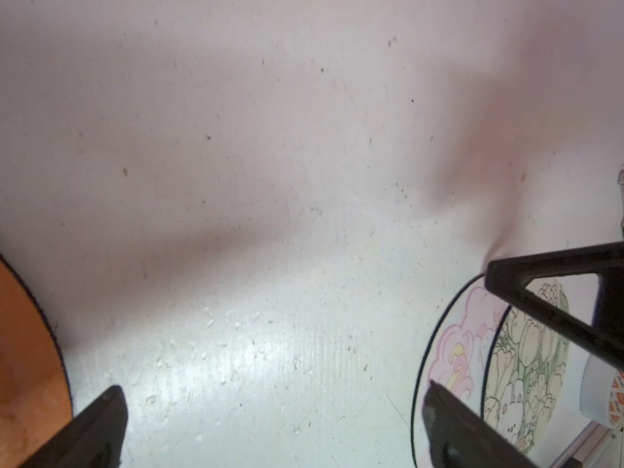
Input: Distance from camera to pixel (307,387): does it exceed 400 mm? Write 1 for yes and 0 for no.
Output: 0
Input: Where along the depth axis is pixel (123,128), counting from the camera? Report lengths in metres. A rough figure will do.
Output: Maybe 0.10 m.
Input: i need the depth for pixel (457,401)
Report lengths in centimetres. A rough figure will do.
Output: 9 cm from the camera.
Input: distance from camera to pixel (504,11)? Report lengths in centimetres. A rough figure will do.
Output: It's 25 cm away.
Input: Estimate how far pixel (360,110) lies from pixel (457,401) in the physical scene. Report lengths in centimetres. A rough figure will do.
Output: Roughly 14 cm in a straight line.
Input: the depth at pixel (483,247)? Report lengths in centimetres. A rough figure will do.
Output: The depth is 26 cm.
